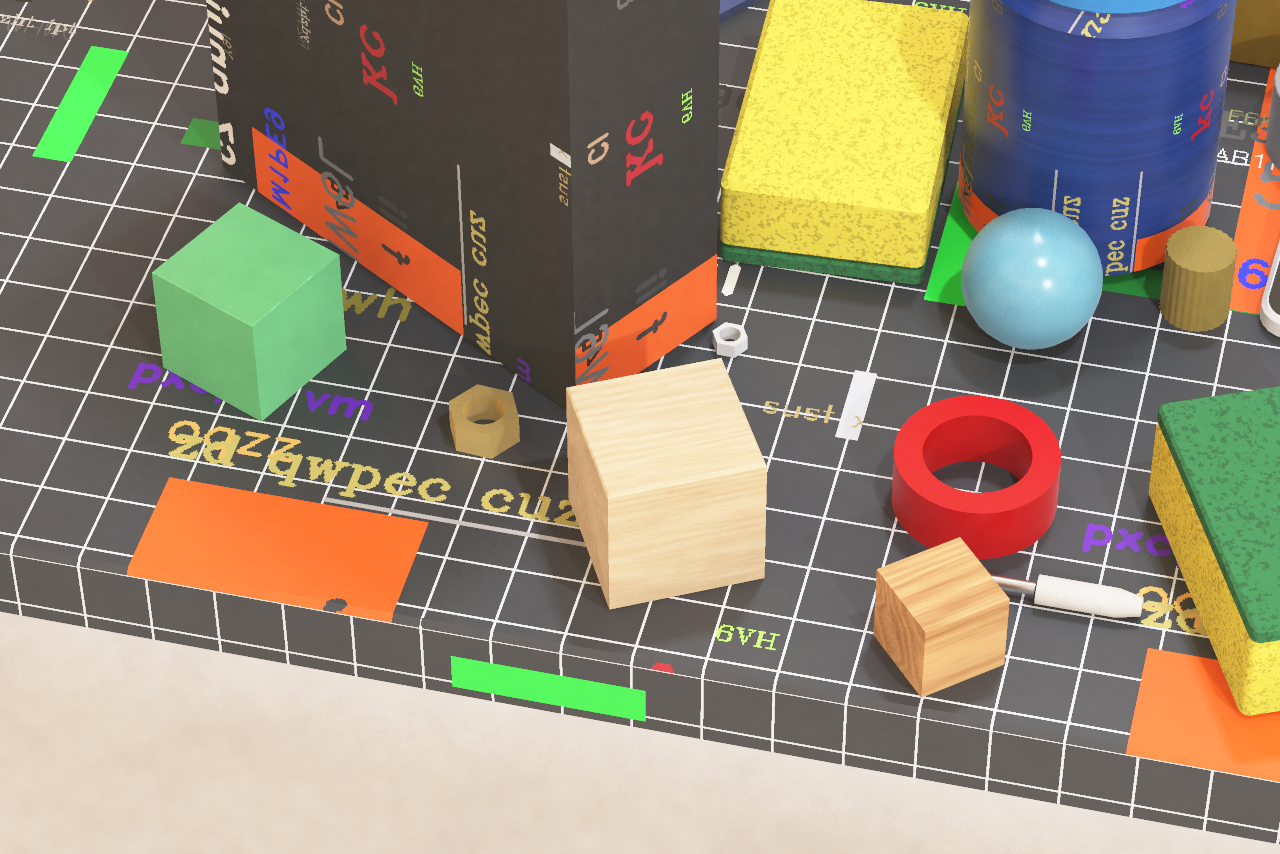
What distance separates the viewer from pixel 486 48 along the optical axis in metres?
1.147

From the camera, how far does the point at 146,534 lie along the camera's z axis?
1.183m

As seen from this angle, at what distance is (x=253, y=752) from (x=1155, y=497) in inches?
37.46

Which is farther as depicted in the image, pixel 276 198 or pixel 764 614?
pixel 276 198

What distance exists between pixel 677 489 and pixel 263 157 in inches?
8.57

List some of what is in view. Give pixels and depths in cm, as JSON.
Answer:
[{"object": "plug", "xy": [1076, 595], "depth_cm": 115.3}, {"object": "nut", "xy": [729, 333], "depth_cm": 123.9}]

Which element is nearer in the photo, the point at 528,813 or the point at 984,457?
the point at 984,457

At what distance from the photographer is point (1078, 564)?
1.172 metres

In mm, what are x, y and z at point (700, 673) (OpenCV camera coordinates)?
(17, 70, 1144)

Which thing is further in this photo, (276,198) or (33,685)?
(33,685)

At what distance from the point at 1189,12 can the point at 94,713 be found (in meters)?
1.026

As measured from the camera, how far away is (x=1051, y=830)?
6.622ft

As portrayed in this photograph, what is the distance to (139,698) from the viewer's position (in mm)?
2084

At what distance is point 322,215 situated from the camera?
1.267 metres

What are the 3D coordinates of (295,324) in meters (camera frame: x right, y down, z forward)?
(-0.103, -0.031, 1.208)

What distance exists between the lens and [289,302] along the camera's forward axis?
1.200m

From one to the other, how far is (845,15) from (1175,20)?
0.146 m

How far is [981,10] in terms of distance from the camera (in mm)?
1213
